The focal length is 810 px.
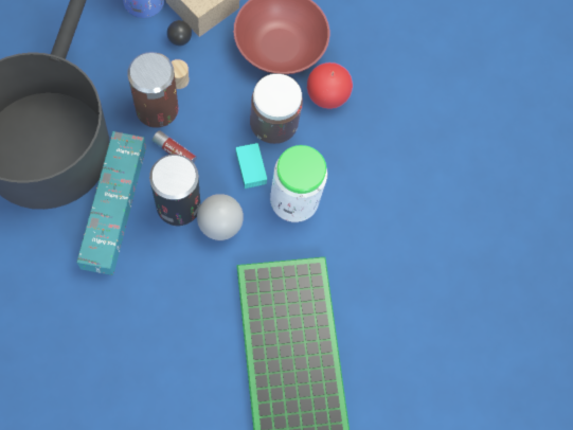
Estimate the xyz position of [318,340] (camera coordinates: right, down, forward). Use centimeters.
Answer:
(4.5, 17.6, 114.5)

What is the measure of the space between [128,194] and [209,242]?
5.36 inches

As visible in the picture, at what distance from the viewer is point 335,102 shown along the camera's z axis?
124.0cm

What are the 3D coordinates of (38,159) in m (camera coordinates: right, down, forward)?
(-0.373, -0.084, 1.215)

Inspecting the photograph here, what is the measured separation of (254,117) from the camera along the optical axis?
1.20 meters

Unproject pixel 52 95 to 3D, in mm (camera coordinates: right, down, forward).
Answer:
(-363, -185, 1251)

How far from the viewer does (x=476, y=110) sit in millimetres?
1299

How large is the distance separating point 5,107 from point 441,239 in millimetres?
693

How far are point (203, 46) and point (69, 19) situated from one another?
0.23m

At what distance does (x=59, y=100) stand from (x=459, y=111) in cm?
62.7

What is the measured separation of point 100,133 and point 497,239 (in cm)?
60.5

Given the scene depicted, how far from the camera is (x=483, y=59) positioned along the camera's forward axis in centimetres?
133.1

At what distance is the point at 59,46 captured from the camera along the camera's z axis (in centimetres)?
115.3

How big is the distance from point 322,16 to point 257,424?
2.074 feet

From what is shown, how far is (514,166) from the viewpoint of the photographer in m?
1.27

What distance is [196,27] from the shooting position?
4.224 ft

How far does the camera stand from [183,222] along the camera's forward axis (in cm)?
118.6

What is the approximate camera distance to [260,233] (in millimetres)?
1205
